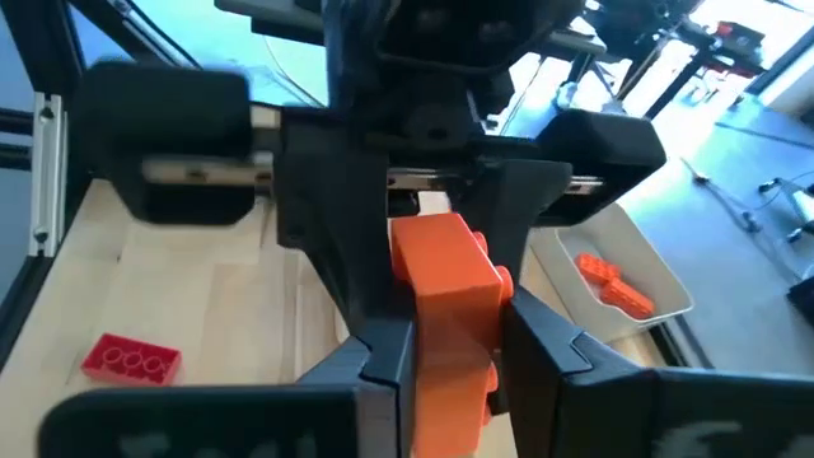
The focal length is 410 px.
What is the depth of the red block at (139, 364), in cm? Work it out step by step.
Actual size ≈ 6.9 cm
Endpoints: (89, 353), (175, 373)
Apparent size = √((175 − 89)² + (373 − 353)²) = 88 px
Distance = focal length × actual size ÷ apparent size = 410 × 6.9 ÷ 88 = 32.1 cm
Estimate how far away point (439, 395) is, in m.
0.102
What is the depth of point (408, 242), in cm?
10.6
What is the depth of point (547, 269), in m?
0.585
